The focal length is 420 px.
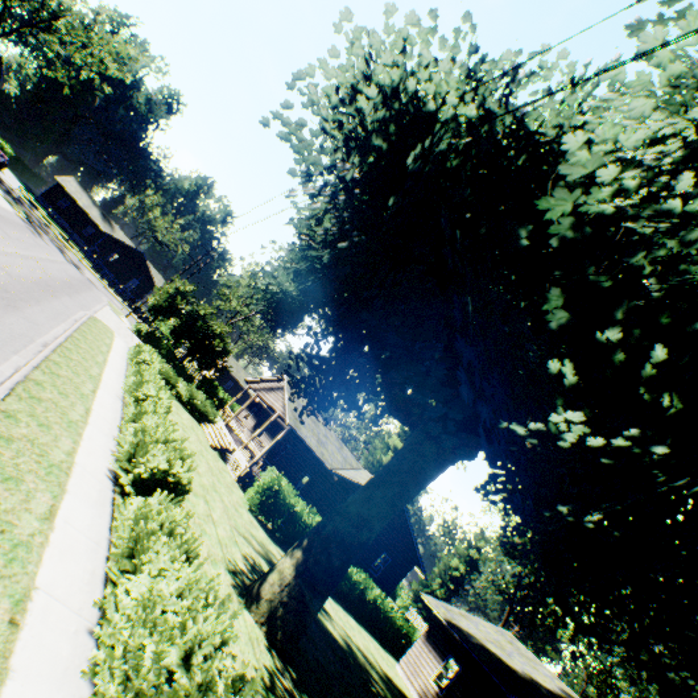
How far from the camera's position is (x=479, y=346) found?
7.83m

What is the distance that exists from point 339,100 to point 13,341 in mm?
10929

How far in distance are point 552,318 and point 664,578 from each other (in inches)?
249

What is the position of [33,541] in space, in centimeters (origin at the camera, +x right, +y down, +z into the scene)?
(-458, 279, 585)

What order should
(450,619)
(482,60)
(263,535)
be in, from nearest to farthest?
(482,60) < (263,535) < (450,619)

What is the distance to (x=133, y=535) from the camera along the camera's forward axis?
7.52 metres

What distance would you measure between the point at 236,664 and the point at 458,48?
15.0 meters

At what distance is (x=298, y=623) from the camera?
11.3 metres

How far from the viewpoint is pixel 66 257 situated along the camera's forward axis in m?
37.2

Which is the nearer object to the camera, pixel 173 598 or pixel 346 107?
pixel 173 598

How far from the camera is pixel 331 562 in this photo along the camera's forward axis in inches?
463

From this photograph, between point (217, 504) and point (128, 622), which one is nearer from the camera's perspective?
point (128, 622)

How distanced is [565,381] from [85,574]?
27.4ft

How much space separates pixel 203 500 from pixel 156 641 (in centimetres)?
1160

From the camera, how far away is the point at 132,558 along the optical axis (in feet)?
24.3

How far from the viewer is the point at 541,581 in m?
11.1

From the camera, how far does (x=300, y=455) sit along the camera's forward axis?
103 feet

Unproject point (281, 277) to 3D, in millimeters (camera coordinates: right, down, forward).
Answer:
(-2575, -2688, 15675)

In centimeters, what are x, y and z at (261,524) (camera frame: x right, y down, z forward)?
(-452, 895, 2148)

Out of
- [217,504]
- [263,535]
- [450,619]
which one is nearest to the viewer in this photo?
[217,504]

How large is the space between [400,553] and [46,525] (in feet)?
92.5

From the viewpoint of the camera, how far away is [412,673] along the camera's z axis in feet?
73.2

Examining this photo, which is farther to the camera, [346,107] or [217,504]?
[217,504]
